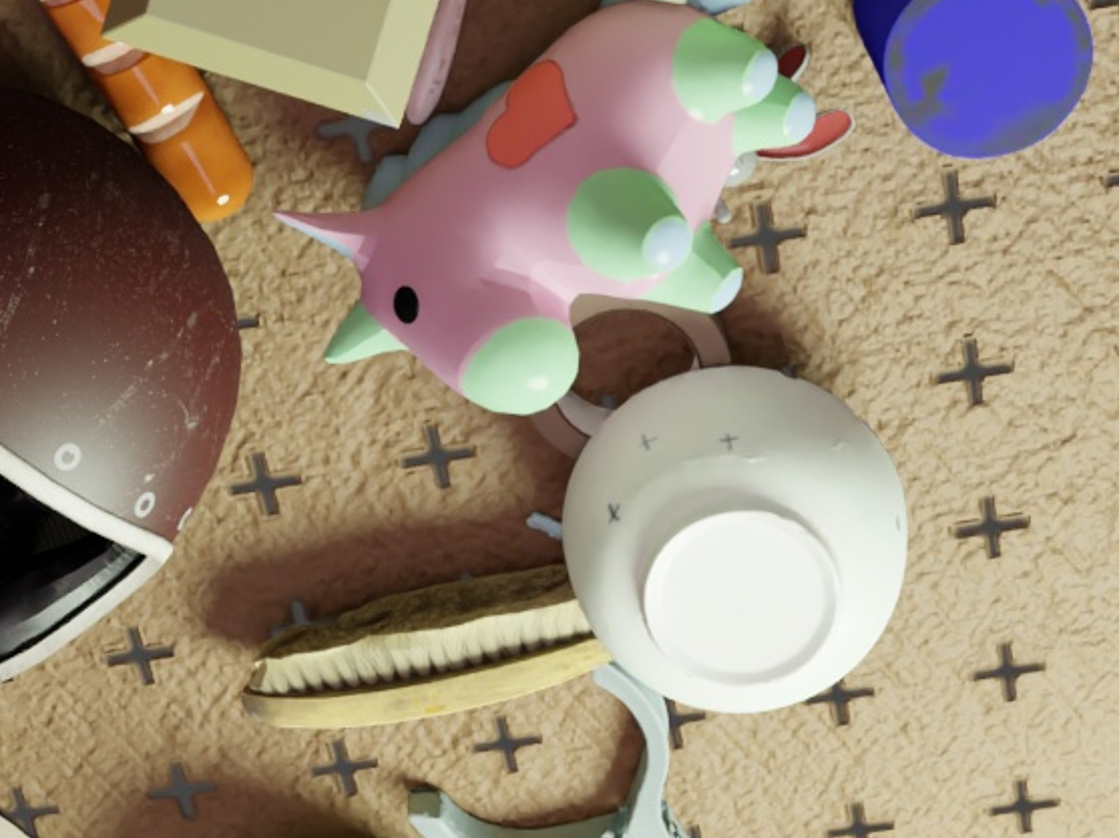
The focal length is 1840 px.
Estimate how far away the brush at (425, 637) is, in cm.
86.4
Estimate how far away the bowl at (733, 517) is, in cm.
78.9
